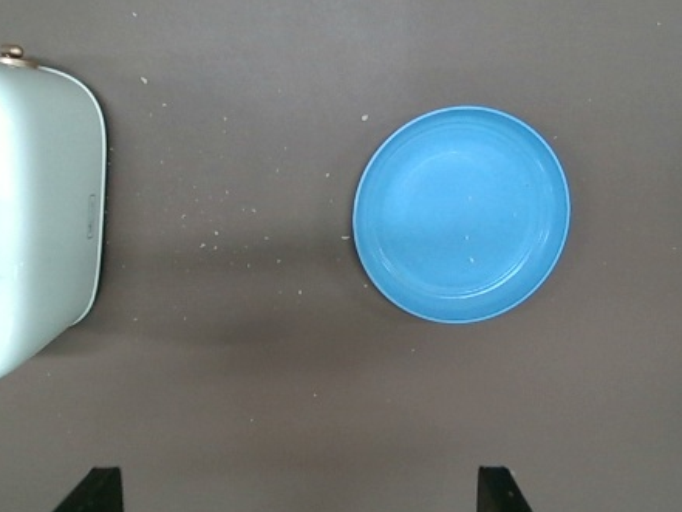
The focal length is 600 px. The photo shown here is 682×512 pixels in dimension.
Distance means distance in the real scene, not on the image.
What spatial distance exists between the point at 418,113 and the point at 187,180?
0.218 meters

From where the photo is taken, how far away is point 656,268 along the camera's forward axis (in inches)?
23.16

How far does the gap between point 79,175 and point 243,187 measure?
14.1cm

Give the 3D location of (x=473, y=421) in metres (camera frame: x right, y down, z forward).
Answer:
(0.136, 0.170, 0.615)

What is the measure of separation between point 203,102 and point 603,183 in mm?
379

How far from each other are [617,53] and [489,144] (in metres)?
0.143

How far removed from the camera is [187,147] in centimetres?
53.7

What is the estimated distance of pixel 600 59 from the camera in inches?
21.27

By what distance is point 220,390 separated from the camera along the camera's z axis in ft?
1.944

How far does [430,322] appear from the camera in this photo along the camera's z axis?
588 millimetres

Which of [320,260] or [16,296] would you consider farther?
[320,260]

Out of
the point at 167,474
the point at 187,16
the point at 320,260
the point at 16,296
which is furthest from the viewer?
the point at 167,474

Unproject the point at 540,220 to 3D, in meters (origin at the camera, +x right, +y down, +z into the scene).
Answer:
(0.187, -0.033, 0.560)

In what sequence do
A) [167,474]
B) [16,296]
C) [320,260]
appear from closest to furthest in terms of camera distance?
[16,296] < [320,260] < [167,474]

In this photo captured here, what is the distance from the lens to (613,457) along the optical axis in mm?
633

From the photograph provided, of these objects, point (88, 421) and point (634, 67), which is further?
point (88, 421)

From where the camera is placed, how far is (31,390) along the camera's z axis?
0.582 metres

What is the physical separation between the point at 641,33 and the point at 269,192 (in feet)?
1.202

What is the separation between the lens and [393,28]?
1.721 feet

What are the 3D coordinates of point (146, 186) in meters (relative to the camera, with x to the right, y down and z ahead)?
(-0.177, -0.063, 0.543)

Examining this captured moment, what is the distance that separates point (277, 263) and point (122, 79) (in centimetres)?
21.3

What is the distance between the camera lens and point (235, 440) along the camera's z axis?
605mm

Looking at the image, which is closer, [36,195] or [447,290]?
[36,195]
